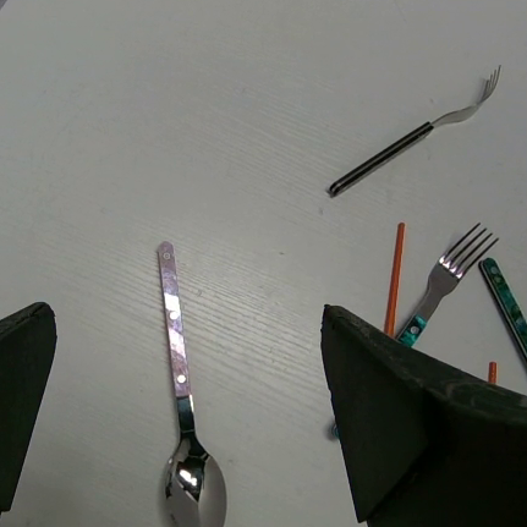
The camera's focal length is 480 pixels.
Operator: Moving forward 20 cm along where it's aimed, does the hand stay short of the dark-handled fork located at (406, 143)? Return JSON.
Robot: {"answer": true}
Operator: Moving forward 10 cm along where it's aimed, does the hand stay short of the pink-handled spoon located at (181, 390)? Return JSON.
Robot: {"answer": false}
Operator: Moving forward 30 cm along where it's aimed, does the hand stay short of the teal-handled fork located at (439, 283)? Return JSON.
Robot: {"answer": false}
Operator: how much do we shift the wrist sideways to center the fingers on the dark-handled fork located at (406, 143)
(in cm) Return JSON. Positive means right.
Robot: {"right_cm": 18.2}
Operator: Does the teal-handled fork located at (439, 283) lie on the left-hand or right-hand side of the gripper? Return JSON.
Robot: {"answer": "right"}
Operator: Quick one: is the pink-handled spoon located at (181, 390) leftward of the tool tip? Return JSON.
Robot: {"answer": true}
